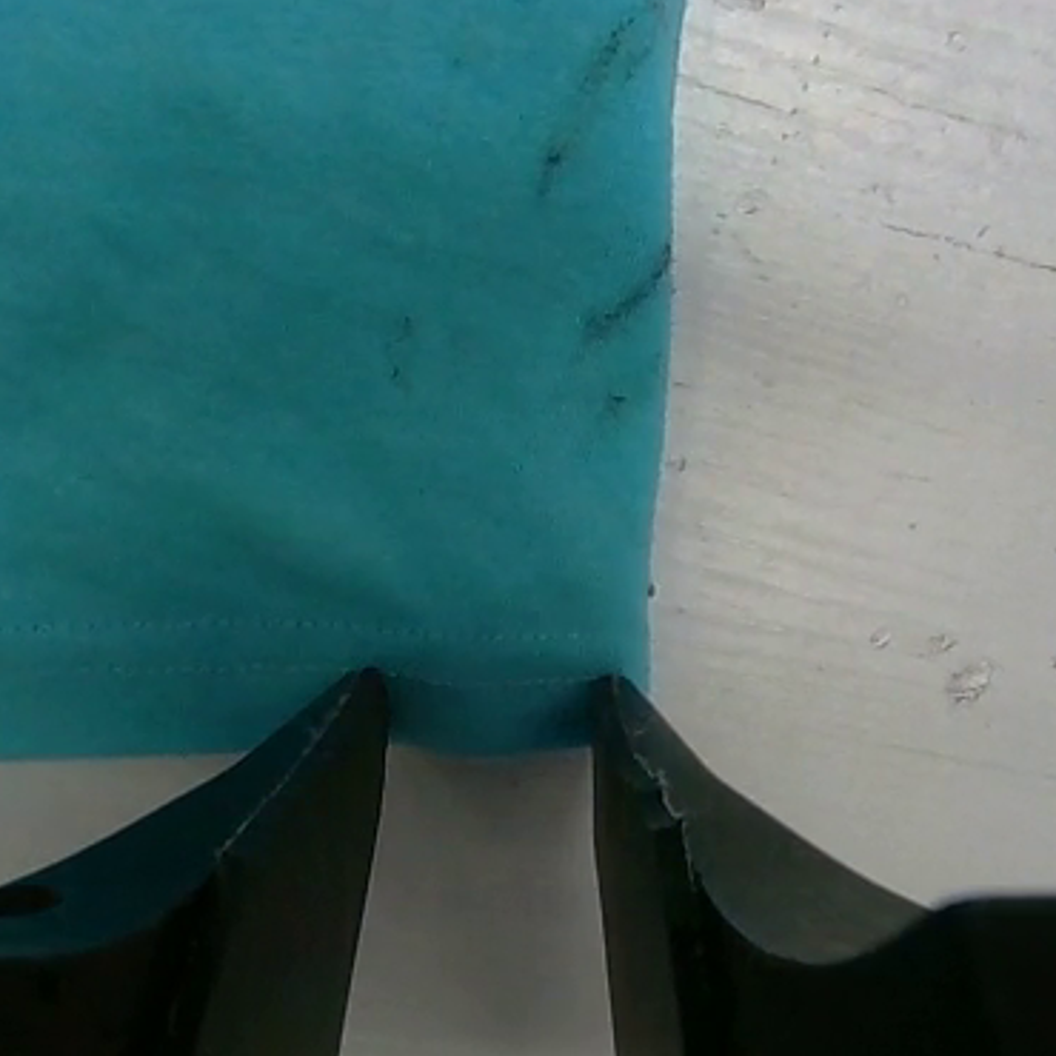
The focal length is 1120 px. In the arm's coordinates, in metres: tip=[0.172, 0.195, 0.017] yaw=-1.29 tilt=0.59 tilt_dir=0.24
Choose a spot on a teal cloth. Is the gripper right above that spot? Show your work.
Teal cloth: pixel (144, 272)
Going straight down, the gripper lands at: (487, 700)
Offset right in the picture ≈ -0.040 m
Offset up in the picture ≈ 0.055 m
Picture right, in the arm's axes = (cos(yaw), sin(yaw)) = (cos(-1.29), sin(-1.29)) = (0.277, -0.961)
Picture up, in the arm's axes = (-sin(yaw), cos(yaw)) = (0.961, 0.277)
Move = offset right * picture right + offset up * picture up = -0.040 * (0.277, -0.961) + 0.055 * (0.961, 0.277) = (0.042, 0.054) m
Target = tip + move = (0.172, 0.195) + (0.042, 0.054) = (0.214, 0.249) m
Length of the move = sqrt(0.042^2 + 0.054^2) = 0.068 m
Lined up (within 0.02 m)? 0.068 >= 0.02, so no
